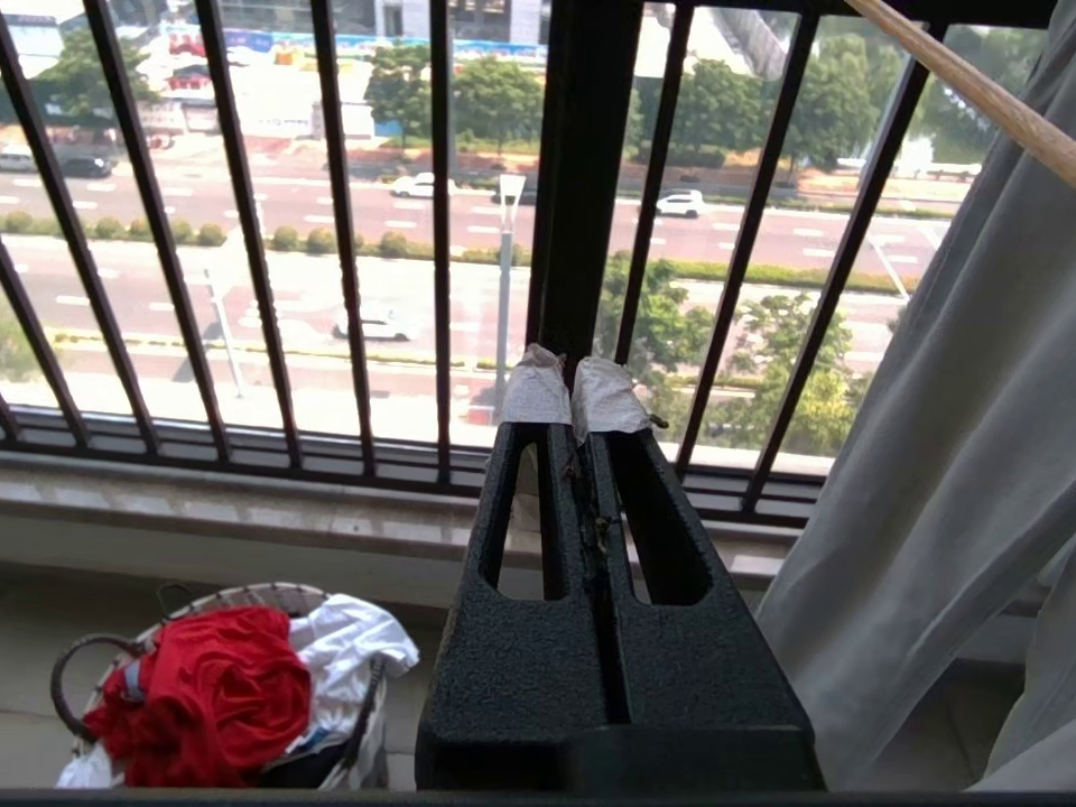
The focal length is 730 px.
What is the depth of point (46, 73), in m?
0.86
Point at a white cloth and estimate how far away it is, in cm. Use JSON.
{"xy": [351, 634], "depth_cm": 95.5}
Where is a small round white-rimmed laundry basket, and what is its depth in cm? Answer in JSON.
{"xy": [361, 771], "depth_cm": 87.2}
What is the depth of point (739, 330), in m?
1.00
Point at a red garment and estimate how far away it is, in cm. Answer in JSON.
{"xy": [216, 721], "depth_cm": 83.1}
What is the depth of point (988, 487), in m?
0.47
